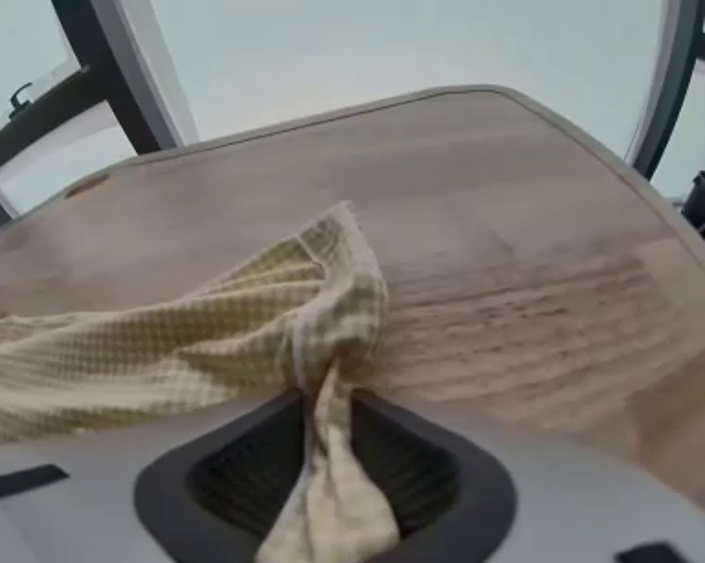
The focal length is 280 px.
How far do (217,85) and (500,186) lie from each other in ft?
2.261

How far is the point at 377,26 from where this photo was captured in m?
0.474

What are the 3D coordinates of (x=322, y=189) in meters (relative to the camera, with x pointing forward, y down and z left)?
(0.216, -0.075, 0.024)

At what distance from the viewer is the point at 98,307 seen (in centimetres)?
16.5

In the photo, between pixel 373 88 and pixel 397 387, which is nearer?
pixel 397 387

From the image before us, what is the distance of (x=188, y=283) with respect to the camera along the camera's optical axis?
0.170 metres

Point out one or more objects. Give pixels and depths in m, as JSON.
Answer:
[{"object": "leg hem", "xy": [325, 340], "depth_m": 0.121}]

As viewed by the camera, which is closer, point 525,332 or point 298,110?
point 525,332

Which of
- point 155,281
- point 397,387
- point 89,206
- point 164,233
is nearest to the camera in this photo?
point 397,387

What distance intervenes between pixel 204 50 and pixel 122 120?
10.32 inches

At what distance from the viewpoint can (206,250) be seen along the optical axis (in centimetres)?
18.8

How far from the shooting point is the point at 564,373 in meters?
0.109

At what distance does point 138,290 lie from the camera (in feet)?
0.560

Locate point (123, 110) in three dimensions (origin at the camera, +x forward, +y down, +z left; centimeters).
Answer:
(44.7, -39.1, 53.1)

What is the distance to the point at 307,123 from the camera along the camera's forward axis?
31.4 cm

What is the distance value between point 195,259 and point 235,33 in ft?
2.019

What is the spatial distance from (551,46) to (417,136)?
0.717m

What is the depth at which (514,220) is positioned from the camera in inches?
6.66
